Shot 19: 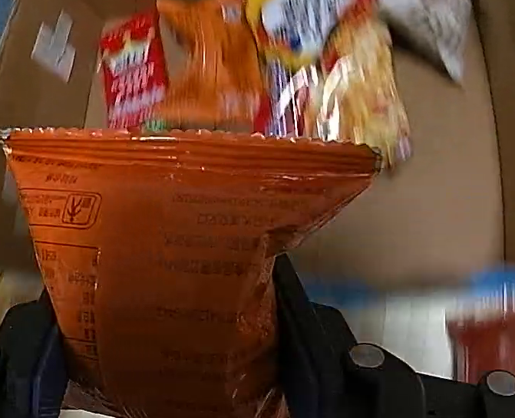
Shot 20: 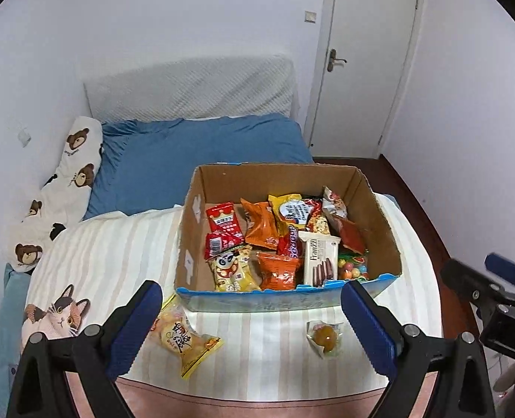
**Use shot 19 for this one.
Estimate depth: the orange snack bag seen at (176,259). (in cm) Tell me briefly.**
Maybe 8.5 cm.

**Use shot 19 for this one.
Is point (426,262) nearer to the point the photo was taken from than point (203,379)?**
No

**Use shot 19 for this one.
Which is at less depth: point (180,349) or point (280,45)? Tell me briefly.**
That's point (180,349).

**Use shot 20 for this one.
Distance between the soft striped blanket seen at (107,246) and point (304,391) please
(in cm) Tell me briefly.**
That's roughly 41.1 cm.

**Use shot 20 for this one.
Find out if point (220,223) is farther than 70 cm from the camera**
No

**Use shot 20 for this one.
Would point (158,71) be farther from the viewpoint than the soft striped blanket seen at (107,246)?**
Yes

